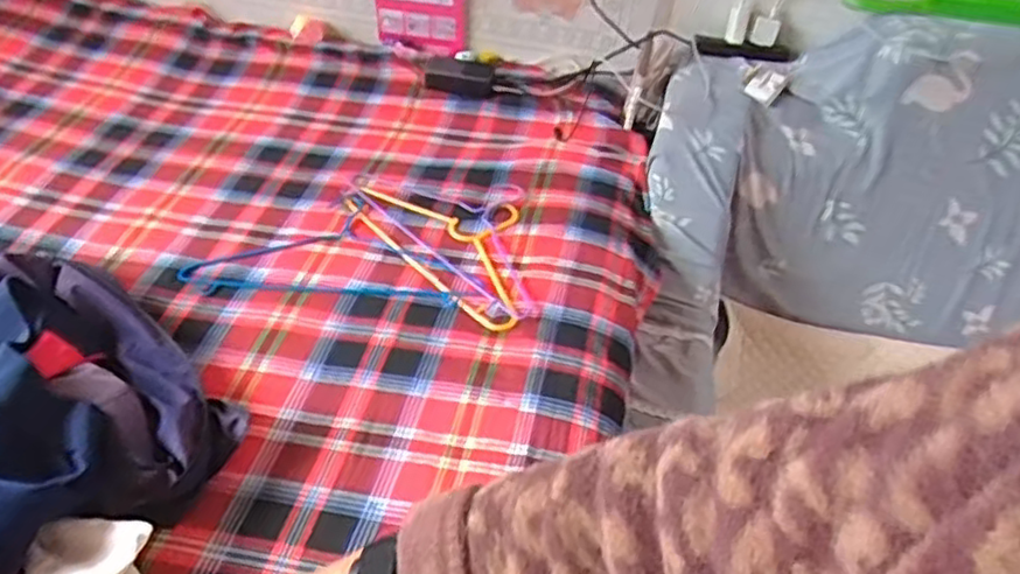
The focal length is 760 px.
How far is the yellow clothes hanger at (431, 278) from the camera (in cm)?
116.0
